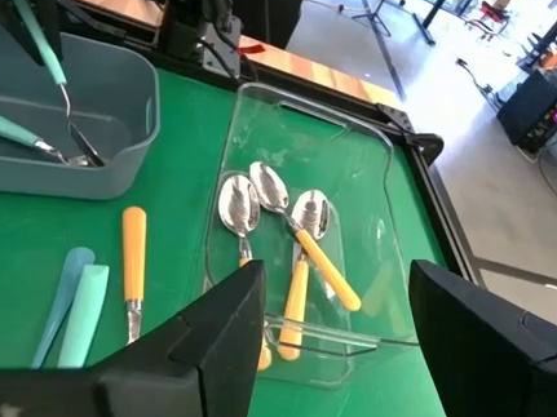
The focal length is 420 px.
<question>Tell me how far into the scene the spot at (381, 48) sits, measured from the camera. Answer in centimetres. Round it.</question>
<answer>348 cm.</answer>
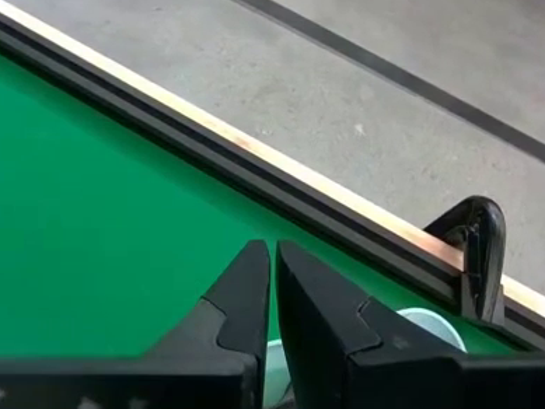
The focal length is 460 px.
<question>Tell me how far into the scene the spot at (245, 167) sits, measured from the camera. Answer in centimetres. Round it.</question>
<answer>29 cm.</answer>
